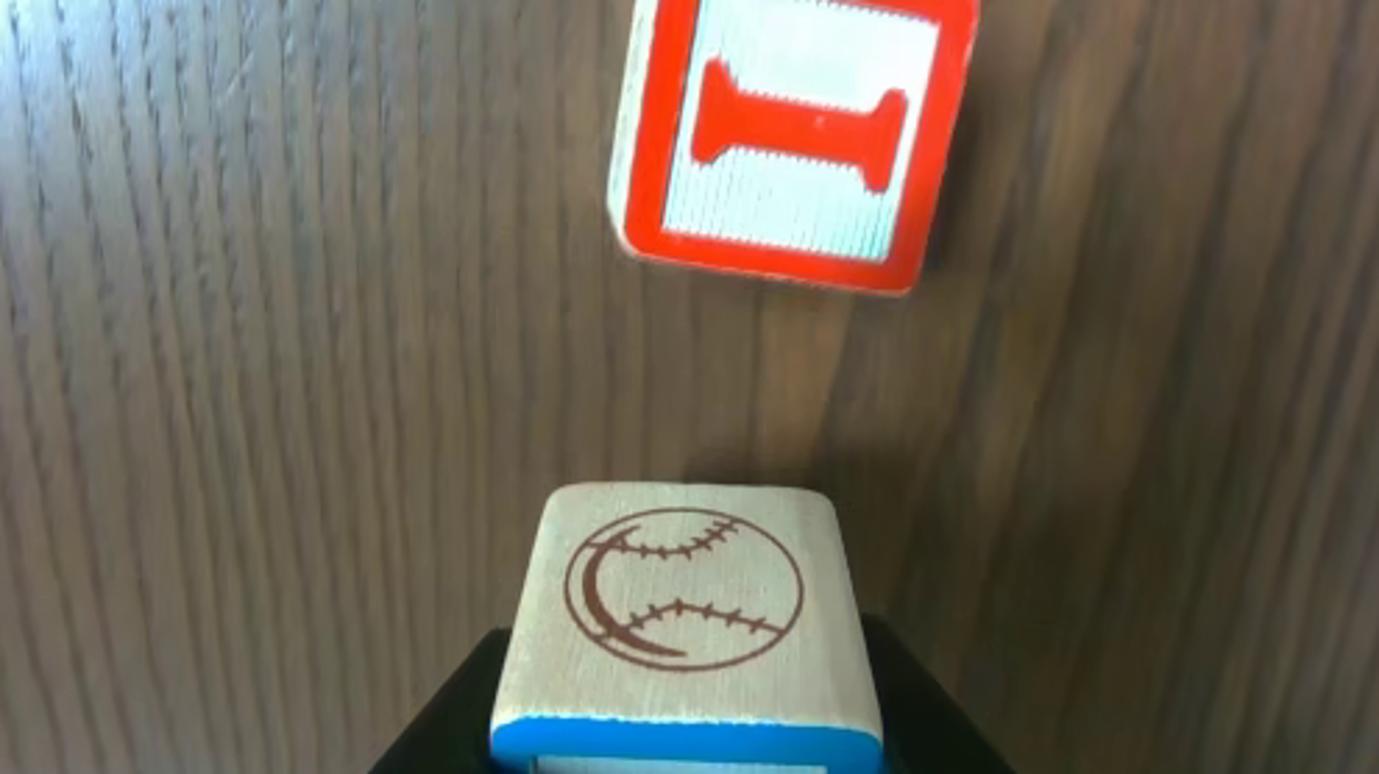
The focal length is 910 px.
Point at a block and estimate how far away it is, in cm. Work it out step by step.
Location: (686, 719)
Edges: (502, 676), (870, 676)
Size in pixels = 870 - 502 = 368 px
True size: about 3.0 cm
Distance = focal length * true size / size in pixels = 910 * 3.0 / 368 = 7.4 cm
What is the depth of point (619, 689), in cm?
7.0
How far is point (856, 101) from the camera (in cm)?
8.6
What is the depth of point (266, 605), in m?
0.13
